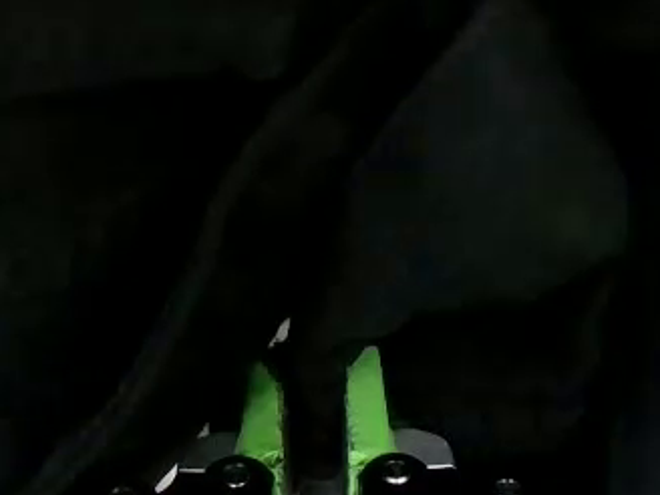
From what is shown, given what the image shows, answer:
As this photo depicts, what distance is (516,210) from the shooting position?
0.133 m

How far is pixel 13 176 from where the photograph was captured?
114mm

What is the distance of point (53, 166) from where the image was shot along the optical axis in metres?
0.116

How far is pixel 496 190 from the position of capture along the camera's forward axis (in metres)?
0.131

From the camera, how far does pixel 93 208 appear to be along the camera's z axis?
12.0 cm

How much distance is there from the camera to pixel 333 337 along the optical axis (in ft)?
0.434

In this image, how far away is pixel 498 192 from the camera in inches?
5.17

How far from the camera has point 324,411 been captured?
0.133m

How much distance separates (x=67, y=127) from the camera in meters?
0.116
